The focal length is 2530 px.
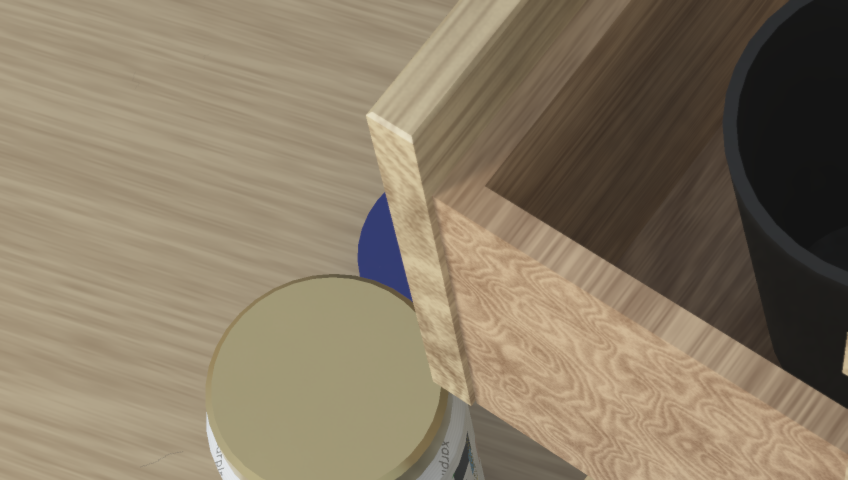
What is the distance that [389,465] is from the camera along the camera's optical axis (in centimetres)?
68.0

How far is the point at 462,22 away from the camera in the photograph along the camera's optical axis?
1.698ft

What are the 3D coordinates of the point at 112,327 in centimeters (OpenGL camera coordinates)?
(-10.4, -2.9, -84.7)

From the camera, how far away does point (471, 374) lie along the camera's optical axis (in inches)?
24.43

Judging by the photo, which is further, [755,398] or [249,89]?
[249,89]

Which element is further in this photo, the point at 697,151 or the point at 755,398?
the point at 697,151

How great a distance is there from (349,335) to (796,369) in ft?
0.457

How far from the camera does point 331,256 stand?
85.0 cm

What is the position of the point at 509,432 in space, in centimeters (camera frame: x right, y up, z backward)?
(2.8, -6.2, -81.7)

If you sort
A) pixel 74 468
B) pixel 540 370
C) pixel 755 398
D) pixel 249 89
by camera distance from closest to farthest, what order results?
pixel 755 398 → pixel 540 370 → pixel 74 468 → pixel 249 89

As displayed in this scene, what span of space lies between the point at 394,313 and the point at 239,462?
0.059 metres

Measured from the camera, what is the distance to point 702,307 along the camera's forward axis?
25.20 inches

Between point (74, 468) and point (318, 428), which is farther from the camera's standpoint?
point (74, 468)

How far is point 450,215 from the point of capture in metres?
0.535

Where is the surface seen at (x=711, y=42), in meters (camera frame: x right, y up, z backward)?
(0.070, 0.048, -0.615)

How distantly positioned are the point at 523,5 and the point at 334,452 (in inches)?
7.88

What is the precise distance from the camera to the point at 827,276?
0.528 m

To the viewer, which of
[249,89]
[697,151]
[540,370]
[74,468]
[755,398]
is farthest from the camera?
[249,89]

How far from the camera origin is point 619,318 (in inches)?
20.45

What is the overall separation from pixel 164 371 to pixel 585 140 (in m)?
0.300

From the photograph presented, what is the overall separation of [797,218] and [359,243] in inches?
9.29

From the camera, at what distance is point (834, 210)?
2.076 feet

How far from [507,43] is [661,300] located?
0.062m
